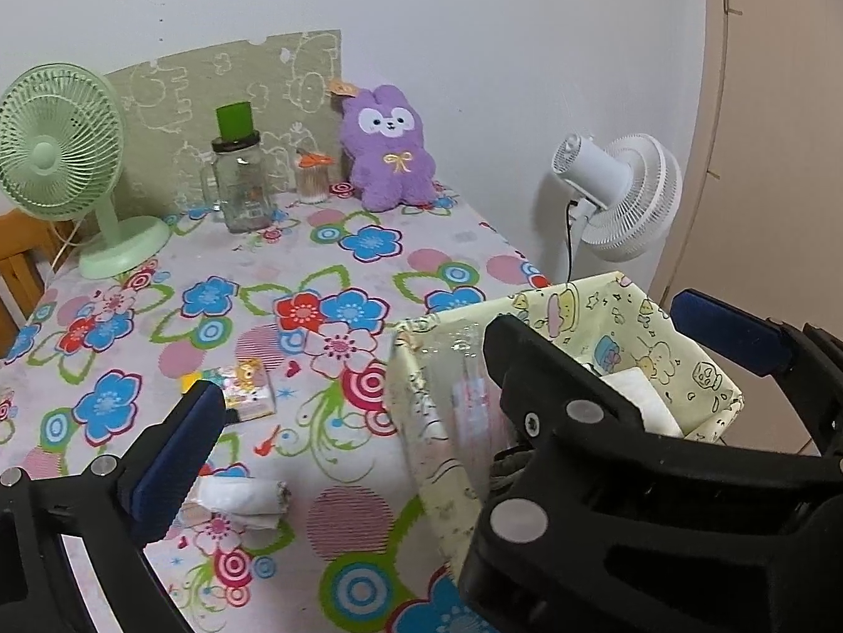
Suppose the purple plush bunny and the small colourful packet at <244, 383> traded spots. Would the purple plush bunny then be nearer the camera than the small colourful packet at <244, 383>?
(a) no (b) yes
b
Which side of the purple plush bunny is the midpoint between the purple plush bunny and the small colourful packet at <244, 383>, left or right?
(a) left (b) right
a
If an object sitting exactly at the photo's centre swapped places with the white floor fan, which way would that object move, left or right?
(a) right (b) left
a
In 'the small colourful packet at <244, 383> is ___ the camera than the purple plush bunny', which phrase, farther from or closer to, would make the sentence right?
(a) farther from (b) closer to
b
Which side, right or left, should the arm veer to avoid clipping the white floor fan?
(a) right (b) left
b
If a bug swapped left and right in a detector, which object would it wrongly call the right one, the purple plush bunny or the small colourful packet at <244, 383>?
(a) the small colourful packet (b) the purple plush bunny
a
